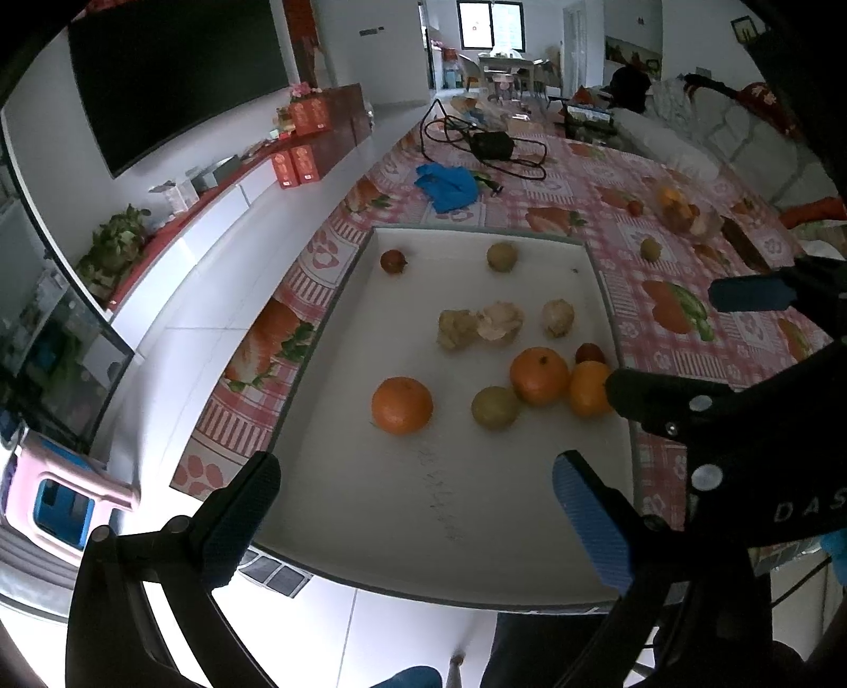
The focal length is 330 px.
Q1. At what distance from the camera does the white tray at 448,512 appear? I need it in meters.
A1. 0.170 meters

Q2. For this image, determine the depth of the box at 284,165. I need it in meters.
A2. 1.745 meters

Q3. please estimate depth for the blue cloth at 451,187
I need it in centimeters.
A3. 38.7 centimeters

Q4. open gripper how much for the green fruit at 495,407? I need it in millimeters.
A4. 30 millimeters

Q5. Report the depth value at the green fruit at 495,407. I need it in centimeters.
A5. 18.5 centimeters

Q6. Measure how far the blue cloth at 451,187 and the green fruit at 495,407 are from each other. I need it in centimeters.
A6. 32.7 centimeters

